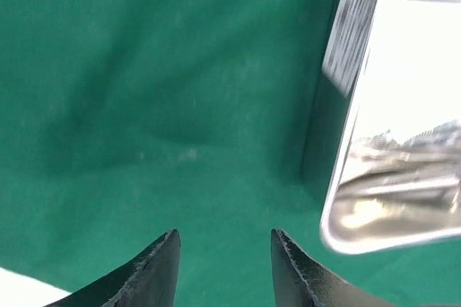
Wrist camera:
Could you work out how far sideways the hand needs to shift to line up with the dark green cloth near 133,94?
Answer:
left 4.2 cm
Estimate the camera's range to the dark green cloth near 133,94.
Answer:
approx. 15.8 cm
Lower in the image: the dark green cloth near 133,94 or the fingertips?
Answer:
the fingertips
